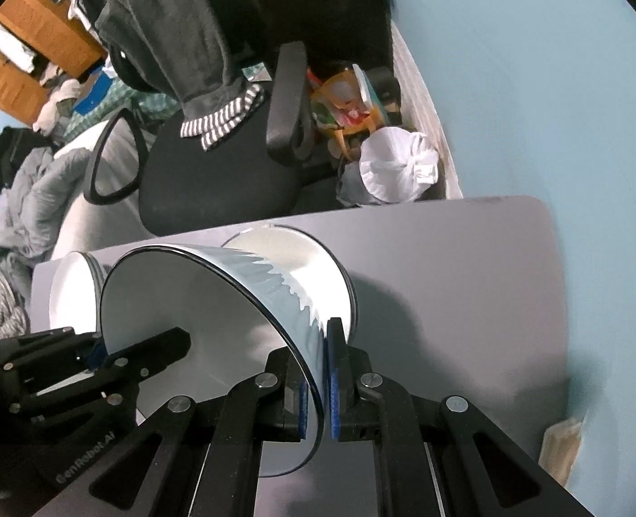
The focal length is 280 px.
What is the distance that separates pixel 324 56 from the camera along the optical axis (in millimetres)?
775

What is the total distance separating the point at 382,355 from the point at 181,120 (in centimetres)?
74.4

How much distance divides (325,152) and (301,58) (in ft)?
1.637

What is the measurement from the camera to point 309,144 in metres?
0.500

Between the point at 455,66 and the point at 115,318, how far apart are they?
53.2 cm

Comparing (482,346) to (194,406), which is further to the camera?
(482,346)

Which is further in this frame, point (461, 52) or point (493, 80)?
point (461, 52)

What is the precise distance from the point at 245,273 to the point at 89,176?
0.685 m

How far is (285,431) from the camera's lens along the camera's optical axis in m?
0.064

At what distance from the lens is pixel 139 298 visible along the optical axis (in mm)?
114

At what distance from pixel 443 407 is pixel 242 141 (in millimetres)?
611

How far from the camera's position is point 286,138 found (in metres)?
0.354

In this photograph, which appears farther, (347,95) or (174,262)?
(347,95)

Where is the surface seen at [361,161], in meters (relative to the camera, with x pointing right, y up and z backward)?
(0.106, 0.237, -0.642)

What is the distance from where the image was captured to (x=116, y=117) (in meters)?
0.518

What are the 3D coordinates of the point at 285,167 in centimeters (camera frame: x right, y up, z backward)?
(-6.3, 17.8, -52.0)

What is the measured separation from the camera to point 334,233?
244mm

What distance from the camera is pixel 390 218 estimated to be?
235 millimetres

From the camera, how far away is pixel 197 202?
1.833ft

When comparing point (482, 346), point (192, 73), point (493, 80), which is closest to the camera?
point (482, 346)

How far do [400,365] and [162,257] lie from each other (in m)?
0.194

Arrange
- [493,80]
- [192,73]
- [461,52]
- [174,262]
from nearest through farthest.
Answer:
1. [174,262]
2. [493,80]
3. [461,52]
4. [192,73]

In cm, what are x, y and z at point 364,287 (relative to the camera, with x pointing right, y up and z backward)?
(3.9, -2.4, -23.0)
